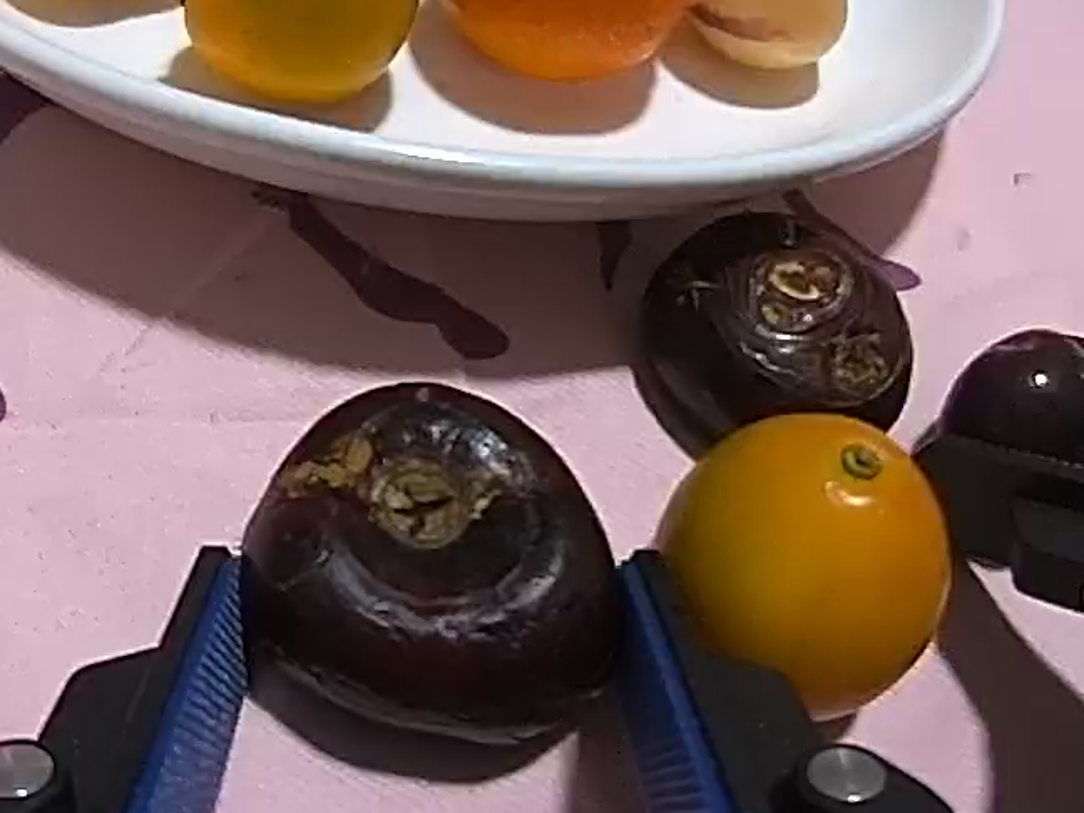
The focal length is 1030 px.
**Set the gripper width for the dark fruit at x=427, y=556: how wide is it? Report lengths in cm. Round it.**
roughly 5 cm

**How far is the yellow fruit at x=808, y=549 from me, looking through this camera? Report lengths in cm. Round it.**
It's 11 cm away.

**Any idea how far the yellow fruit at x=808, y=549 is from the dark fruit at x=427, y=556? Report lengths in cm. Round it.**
Roughly 4 cm in a straight line.

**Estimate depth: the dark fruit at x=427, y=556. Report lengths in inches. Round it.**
Somewhere near 4 in.

